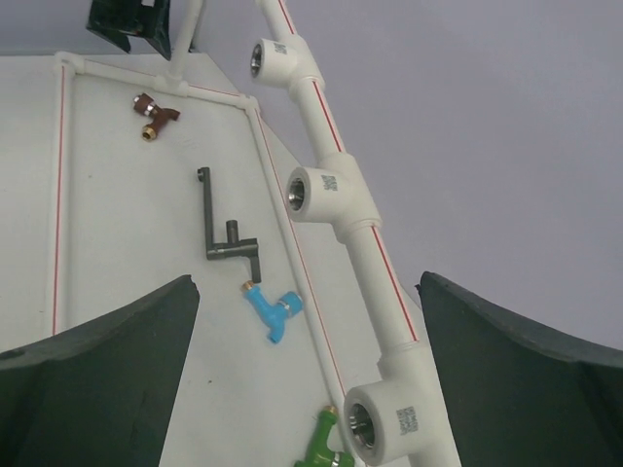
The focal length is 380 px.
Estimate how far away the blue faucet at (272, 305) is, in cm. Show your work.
Actual size ≈ 7.1 cm
Opposite edges: (259, 314), (295, 293)
Apparent size = √((295 - 259)² + (314 - 293)²) = 42 px
Depth = focal length · actual size / apparent size = 380 · 7.1 / 42 = 64.2 cm
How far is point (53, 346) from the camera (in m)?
0.079
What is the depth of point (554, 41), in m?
0.522
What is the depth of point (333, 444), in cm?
54.6
